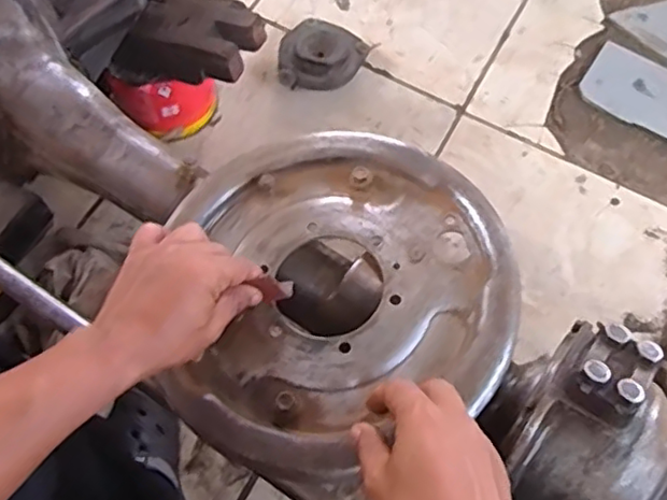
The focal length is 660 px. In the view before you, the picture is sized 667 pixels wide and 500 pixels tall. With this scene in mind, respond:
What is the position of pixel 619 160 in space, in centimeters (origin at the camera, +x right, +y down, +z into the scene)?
(44.6, -13.9, 103.2)

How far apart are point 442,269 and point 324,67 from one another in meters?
0.580

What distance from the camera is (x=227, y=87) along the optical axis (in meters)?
1.028

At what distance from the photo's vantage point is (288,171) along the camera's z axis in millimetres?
599

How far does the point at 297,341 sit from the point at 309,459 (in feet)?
0.316

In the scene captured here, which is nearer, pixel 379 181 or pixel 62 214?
pixel 379 181

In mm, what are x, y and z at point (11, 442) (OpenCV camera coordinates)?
(-187, 112, 382)

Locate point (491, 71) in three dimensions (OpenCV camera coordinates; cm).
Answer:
(26.0, -29.5, 109.1)

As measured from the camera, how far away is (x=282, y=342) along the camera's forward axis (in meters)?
0.525

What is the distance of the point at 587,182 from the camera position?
100.6cm

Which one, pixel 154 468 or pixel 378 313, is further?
pixel 154 468

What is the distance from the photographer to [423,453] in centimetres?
37.0

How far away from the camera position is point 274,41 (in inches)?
42.38

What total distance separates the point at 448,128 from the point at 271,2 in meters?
0.376

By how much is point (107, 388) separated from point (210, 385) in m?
0.102

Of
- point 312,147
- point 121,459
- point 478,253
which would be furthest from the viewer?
point 121,459

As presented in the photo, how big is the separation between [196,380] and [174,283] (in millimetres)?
92

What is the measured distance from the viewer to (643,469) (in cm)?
47.6

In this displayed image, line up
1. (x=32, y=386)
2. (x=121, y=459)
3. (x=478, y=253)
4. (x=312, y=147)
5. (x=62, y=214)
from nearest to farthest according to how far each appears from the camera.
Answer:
(x=32, y=386) < (x=478, y=253) < (x=312, y=147) < (x=121, y=459) < (x=62, y=214)

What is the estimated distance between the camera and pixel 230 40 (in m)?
0.817

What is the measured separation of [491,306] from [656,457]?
15.9 cm

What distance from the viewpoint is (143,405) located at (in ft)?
2.596

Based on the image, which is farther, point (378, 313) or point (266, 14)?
point (266, 14)
